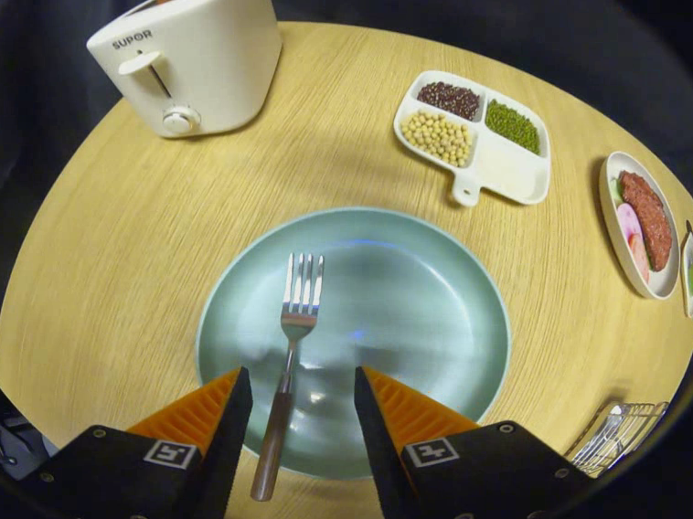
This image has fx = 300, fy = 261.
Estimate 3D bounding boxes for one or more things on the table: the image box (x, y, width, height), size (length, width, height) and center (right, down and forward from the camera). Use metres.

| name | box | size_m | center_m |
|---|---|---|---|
| white divided tray | [394, 70, 157, 137] | [0.181, 0.173, 0.022] | [0.135, -0.124, 0.260] |

